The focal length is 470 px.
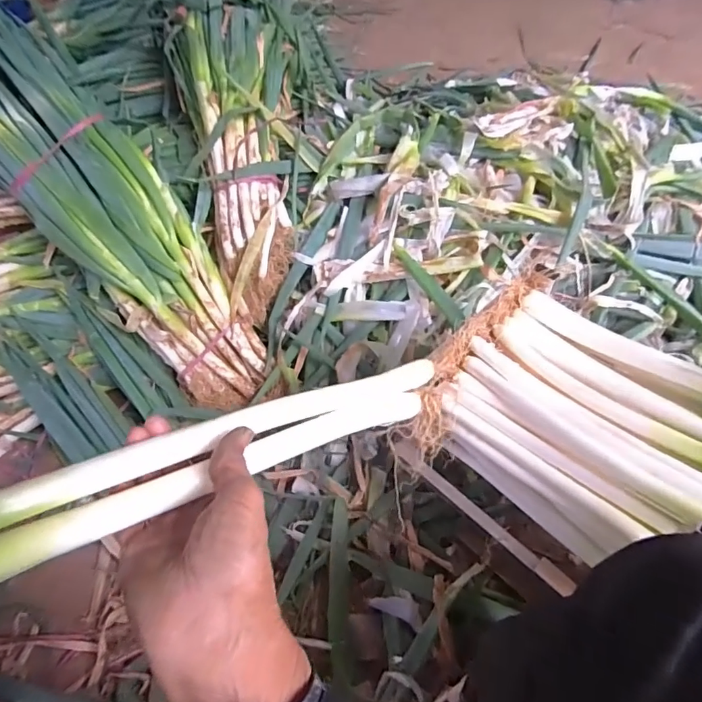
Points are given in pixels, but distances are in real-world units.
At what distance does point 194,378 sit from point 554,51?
2.44 meters

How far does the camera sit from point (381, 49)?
2467 mm

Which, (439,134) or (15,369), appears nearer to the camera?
(15,369)

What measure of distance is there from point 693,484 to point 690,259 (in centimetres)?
73.9

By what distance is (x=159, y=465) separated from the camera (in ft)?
1.01

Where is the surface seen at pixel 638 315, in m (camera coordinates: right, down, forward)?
(0.584, -0.072, 1.018)

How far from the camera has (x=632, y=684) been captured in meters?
0.34

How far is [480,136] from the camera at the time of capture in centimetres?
109.5

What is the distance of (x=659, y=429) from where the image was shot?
22.56 inches

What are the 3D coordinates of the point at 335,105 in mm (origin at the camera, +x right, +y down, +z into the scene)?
(-45, -634, 1215)

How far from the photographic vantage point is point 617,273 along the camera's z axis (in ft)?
3.27

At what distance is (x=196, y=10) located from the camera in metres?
1.02

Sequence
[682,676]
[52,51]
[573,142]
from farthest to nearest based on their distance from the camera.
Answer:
[573,142], [52,51], [682,676]

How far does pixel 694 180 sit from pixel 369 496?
1040mm

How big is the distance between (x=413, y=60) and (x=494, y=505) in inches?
90.59

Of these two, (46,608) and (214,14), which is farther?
(214,14)

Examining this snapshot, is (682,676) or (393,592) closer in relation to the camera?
(682,676)

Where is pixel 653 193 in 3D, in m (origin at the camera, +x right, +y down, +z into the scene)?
(0.666, -0.350, 1.107)

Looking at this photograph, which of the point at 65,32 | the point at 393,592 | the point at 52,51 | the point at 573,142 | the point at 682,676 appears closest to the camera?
the point at 682,676

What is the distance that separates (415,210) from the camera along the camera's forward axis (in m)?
1.00

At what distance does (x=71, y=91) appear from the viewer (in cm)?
88.3

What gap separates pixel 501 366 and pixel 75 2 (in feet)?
8.63

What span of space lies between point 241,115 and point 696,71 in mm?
2183
